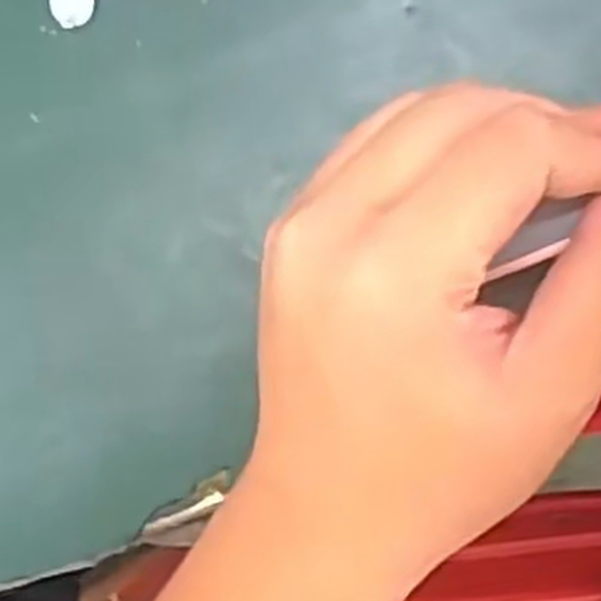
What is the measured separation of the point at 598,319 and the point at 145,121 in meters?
0.159

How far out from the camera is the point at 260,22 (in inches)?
12.80

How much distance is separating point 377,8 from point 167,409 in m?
0.143

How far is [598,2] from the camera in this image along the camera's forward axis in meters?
0.308

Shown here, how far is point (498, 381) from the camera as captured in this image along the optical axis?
0.251 meters

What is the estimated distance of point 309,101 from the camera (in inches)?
12.75

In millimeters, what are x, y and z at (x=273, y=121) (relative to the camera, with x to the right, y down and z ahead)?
(-8, -56, 326)

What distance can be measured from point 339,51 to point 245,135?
0.129 feet

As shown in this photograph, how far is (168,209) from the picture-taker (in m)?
0.336

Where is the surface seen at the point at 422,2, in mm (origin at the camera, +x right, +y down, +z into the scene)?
(38, -92, 317)

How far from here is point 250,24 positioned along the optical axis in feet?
1.071

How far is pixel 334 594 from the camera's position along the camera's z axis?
0.258 metres

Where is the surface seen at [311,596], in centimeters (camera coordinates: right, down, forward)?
(0.3, 7.1, 25.7)

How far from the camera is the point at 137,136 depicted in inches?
13.21

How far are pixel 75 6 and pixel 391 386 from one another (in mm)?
176

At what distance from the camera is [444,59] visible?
317 mm

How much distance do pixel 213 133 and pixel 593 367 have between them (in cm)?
14.2

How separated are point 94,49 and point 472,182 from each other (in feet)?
0.520
